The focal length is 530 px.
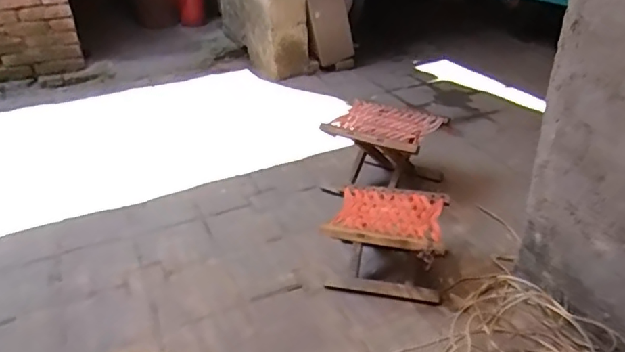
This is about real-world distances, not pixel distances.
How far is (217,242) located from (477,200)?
827mm

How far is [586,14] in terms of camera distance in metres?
0.963

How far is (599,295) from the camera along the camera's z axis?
1099 millimetres

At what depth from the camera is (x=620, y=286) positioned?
41.34 inches

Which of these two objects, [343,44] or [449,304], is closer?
[449,304]

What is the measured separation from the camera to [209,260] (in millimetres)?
1482

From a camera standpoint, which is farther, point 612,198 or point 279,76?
point 279,76

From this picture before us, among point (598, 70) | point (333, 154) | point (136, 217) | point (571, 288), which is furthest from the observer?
point (333, 154)

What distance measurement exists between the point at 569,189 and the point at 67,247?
4.337 feet

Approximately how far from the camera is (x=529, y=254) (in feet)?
4.215

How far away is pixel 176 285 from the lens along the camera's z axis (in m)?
1.392

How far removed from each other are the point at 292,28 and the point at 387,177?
1.145 m

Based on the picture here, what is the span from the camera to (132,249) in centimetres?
152.0

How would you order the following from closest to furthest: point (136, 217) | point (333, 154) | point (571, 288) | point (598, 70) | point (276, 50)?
point (598, 70)
point (571, 288)
point (136, 217)
point (333, 154)
point (276, 50)

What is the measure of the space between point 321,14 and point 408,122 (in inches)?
48.67

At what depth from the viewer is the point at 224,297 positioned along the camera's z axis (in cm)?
135.5

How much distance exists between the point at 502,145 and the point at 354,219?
109.7 cm

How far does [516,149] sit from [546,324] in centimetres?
104.2

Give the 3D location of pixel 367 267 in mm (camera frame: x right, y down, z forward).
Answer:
(151, 249, 1447)

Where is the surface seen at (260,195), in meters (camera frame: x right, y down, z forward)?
(-0.171, 0.064, 1.754)

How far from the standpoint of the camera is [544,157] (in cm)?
114.2

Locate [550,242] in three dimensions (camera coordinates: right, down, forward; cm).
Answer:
(53.7, 15.0, 119.3)
